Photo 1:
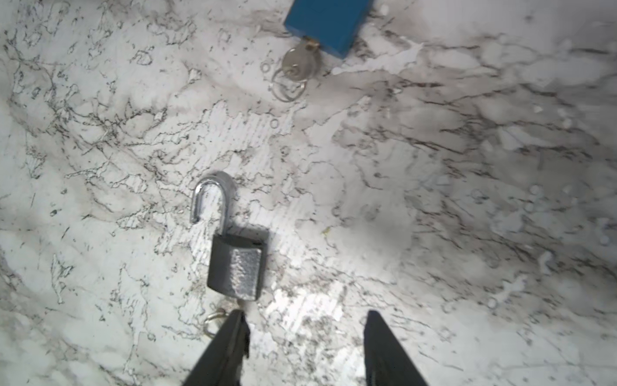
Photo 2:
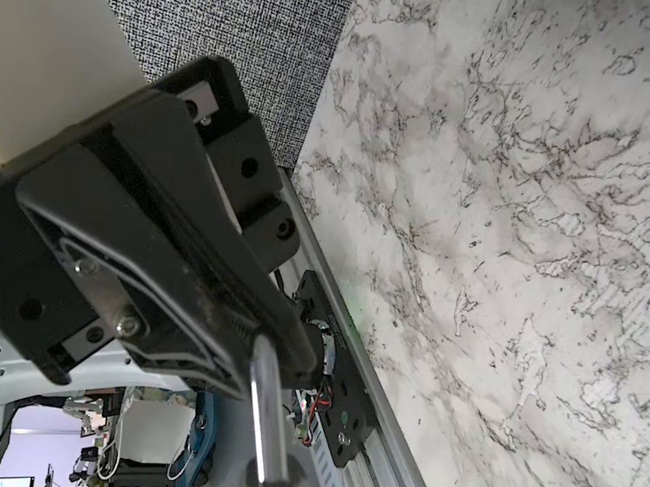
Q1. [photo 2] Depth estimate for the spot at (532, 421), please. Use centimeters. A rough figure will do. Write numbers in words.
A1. Twenty-six centimetres

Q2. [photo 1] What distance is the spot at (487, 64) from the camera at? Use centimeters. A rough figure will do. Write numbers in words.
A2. Fourteen centimetres

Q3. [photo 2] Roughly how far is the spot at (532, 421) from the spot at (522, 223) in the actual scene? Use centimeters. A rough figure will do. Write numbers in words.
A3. Eleven centimetres

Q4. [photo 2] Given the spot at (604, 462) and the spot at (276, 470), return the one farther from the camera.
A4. The spot at (604, 462)

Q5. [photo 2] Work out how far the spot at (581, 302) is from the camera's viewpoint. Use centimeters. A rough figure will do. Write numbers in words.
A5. Twenty-five centimetres

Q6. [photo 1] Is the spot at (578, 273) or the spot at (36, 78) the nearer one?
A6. The spot at (578, 273)

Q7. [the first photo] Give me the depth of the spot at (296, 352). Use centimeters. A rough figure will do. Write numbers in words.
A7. Seventeen centimetres

